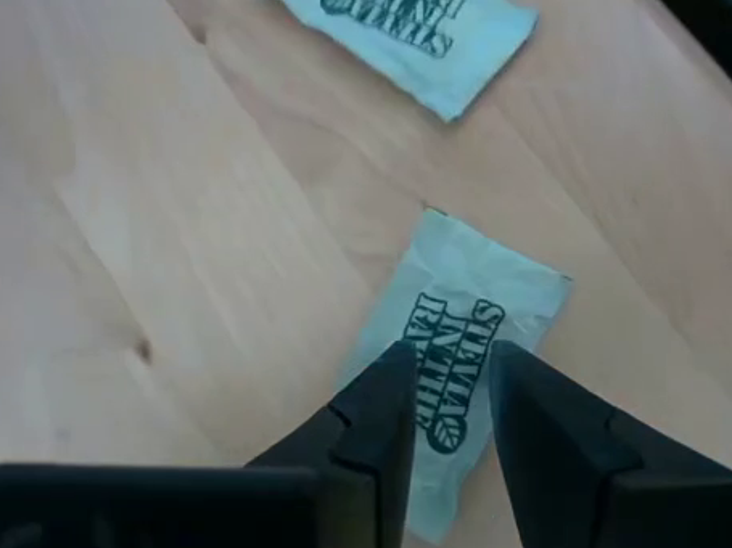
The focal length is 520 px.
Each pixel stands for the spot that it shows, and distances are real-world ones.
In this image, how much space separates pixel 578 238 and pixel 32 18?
5.51 inches

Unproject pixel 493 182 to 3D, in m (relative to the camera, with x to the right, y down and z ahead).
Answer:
(0.028, -0.020, 0.114)

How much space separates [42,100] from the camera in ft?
0.415

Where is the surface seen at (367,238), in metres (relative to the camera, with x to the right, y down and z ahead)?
(0.001, -0.008, 0.114)

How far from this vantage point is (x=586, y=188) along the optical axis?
0.112m

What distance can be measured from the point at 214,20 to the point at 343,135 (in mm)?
43

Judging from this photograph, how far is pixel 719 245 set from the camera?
107 millimetres

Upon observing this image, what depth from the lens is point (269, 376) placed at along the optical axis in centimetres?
11.2

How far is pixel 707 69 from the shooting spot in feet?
0.372

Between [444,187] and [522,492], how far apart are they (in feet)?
0.209

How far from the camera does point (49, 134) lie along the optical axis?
0.125 meters

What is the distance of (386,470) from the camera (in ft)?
0.210

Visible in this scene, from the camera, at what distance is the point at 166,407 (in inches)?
4.45

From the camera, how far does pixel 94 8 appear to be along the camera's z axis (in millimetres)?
129

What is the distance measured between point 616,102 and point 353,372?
0.274ft

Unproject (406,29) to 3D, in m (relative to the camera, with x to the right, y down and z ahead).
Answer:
(0.009, -0.056, 0.118)

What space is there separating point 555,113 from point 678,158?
0.028m

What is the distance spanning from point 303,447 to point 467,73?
0.089 m
